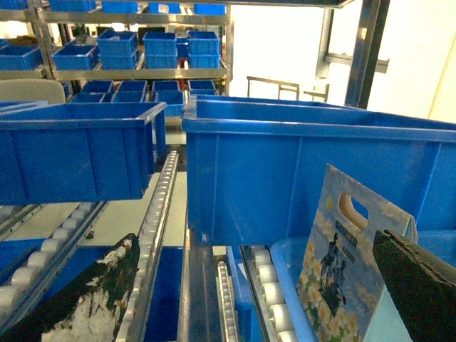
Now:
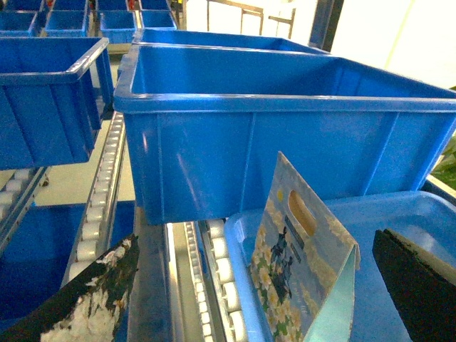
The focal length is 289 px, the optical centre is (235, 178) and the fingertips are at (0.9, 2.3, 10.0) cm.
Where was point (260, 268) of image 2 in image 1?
[309, 286]
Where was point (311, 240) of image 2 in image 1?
[365, 233]
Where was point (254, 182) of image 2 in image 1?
[300, 209]
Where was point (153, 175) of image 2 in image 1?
[207, 192]
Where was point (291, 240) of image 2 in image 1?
[342, 243]
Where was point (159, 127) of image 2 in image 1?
[218, 146]
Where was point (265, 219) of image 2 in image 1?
[314, 232]
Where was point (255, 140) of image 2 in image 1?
[301, 164]
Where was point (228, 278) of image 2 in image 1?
[275, 301]
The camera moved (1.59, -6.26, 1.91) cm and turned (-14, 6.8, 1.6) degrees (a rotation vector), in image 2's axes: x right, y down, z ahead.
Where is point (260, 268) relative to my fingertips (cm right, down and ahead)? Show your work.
Same point in image 1: (309, 286)
Lens distortion: small
Without the rotation = (309, 286) rotated by (14, -6.8, -1.6) degrees = (272, 208)
Parallax in y = 208 - 268 = -60 px
Pixels from centre = 208 - 178 = 30 px
Depth = (focal length * move down - pixels from centre * move ahead) / parallax = (289 * (-6.26) - 30 * 1.91) / (-60) = (-1809.14 - 57.3) / (-60) = -1866.44 / (-60) = 31.1 cm
Right of the camera = (x - centre x) * depth / focal length = (260 - 235) * 31.1 / 289 = 2.7 cm
Down from the camera = (y - centre y) * depth / focal length = (268 - 178) * 31.1 / 289 = 9.7 cm
Offset = (right, down, depth) - fingertips = (2.7, 9.7, 31.1) - (0.9, 2.3, 10.0) = (1.8, 7.4, 21.1) cm
Between the fingers? no
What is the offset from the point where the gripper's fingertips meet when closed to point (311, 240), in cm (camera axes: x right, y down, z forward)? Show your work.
Same point in image 1: (365, 233)
Lens distortion: small
Without the rotation = (365, 233) rotated by (14, -6.8, -1.6) degrees = (324, 158)
Parallax in y = 158 - 240 = -82 px
Pixels from centre = 158 - 178 = -20 px
Depth = (focal length * move down - pixels from centre * move ahead) / parallax = (289 * (-6.26) - (-20) * 1.91) / (-82) = (-1809.14 - (-38.2)) / (-82) = -1770.94 / (-82) = 21.6 cm
Right of the camera = (x - centre x) * depth / focal length = (311 - 235) * 21.6 / 289 = 5.7 cm
Down from the camera = (y - centre y) * depth / focal length = (240 - 178) * 21.6 / 289 = 4.6 cm
Offset = (right, down, depth) - fingertips = (5.7, 4.6, 21.6) - (0.9, 2.3, 10.0) = (4.8, 2.3, 11.6) cm
Between the fingers? no
